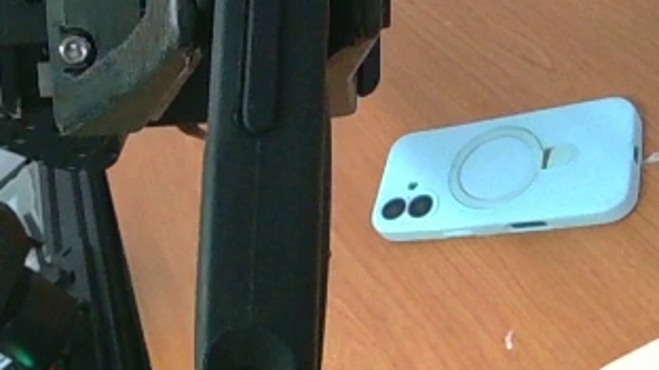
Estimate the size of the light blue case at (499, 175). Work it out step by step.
True size ≈ 15.1 cm
Edge pixels: (378, 193), (640, 156)
Size in the image = sqrt((640 - 378)^2 + (193 - 156)^2) = 265 px
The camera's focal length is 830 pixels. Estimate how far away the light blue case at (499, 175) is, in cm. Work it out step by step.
Distance from the camera = focal length * true size / size in the image = 830 * 15.1 / 265 = 47.3 cm
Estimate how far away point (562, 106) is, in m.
0.478
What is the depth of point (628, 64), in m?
0.467
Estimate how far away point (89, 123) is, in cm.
18.4
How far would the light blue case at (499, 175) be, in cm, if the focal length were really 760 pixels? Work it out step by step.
Distance from the camera = focal length * true size / size in the image = 760 * 15.1 / 265 = 43.3 cm
